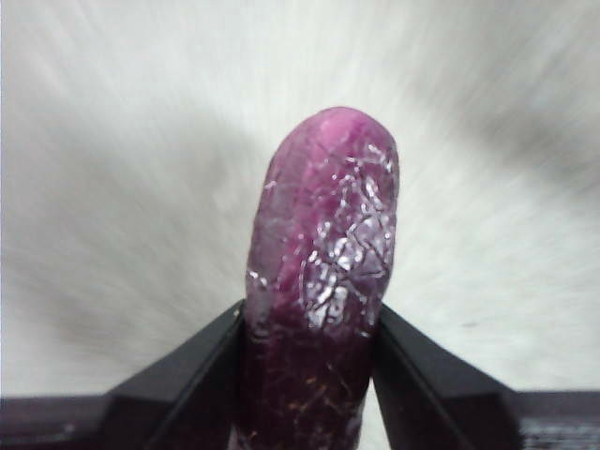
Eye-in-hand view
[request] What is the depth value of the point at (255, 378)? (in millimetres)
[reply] 103 mm.
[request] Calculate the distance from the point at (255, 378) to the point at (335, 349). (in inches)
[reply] 0.8 in.
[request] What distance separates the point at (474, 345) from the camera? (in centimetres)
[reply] 26.9 cm.
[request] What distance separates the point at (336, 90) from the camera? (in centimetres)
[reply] 30.5 cm.
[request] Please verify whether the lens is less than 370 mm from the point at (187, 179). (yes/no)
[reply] Yes.
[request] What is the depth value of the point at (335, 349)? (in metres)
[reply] 0.098 m.
